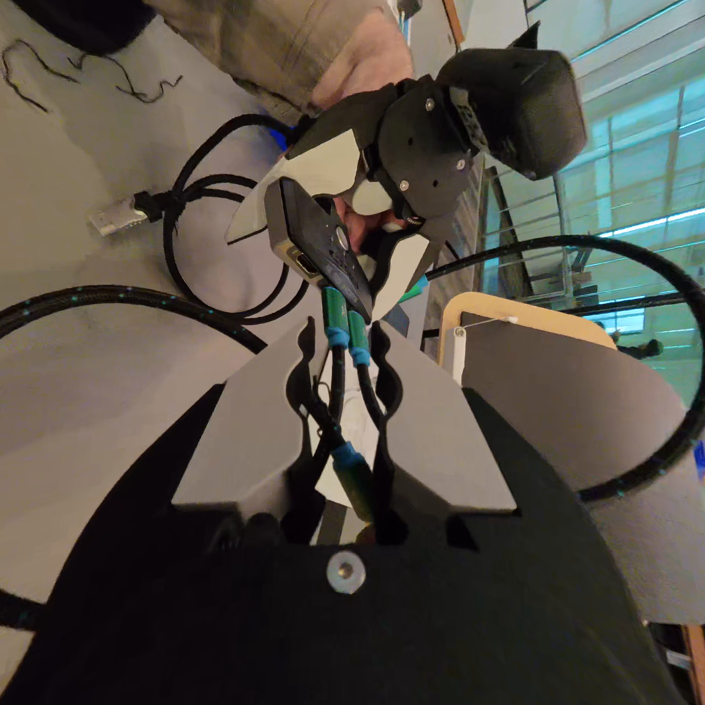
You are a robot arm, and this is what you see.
### Compute the depth of point (512, 651) in camera coordinates. Answer in metres.
0.042

### does the silver connector at pixel (117, 217) sit further than 0.4m away from the lens
(yes/no)
No.

### Which of these two is further from the camera: point (582, 15), point (671, 416)?
point (582, 15)

### What's the distance to point (407, 216) from the camera position? Answer in metres.
0.211

### Can you tell if point (160, 492) is closer to the camera than point (634, 549)? (yes/no)
Yes.

### please estimate depth for point (168, 509)
Answer in metres.
0.060

